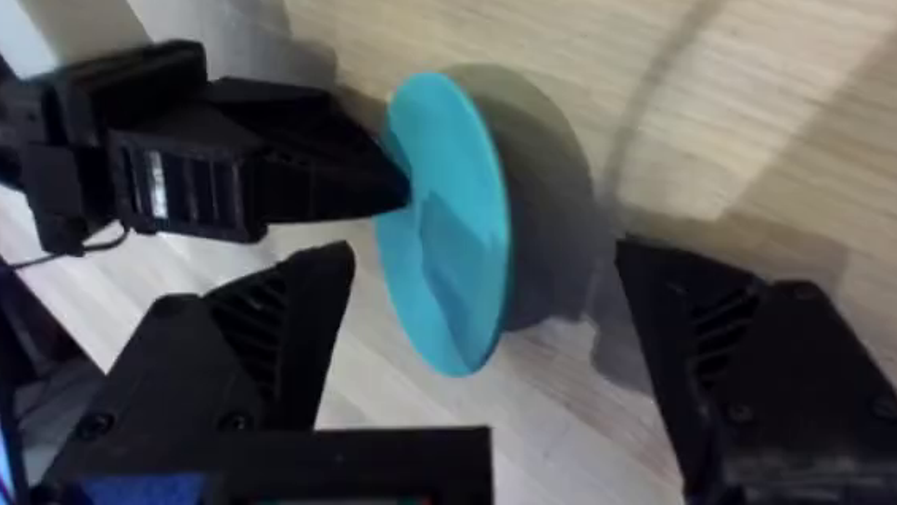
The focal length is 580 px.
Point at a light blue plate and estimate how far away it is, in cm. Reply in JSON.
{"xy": [446, 235], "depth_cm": 21.9}
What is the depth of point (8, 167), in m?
0.231
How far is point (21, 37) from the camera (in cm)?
20.6
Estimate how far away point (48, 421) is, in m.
2.016
